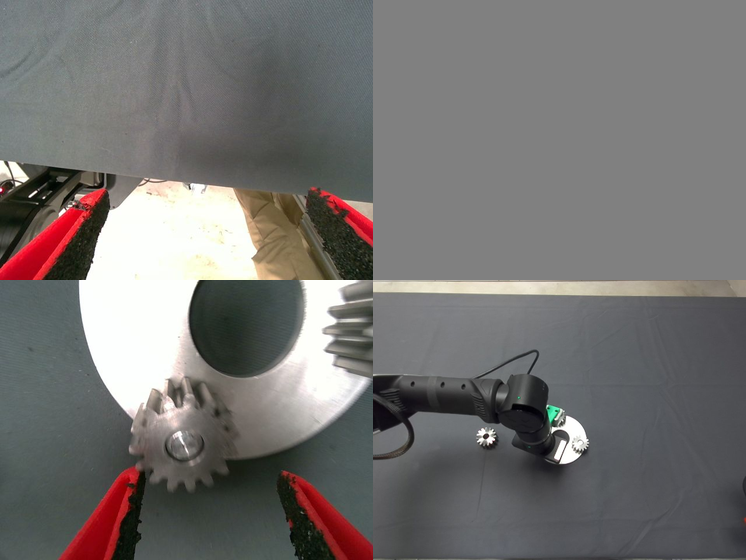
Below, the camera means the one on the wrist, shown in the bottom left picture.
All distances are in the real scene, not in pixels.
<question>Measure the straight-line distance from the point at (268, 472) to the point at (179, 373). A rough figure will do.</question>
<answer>Estimated: 8 cm.</answer>
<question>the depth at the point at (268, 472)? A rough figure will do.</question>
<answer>It's roughly 14 cm from the lens.</answer>
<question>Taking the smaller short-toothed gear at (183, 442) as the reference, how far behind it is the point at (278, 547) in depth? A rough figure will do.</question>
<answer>The point at (278, 547) is 8 cm farther back.</answer>
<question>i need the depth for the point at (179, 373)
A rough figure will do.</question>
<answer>The point at (179, 373) sits about 10 cm away.</answer>
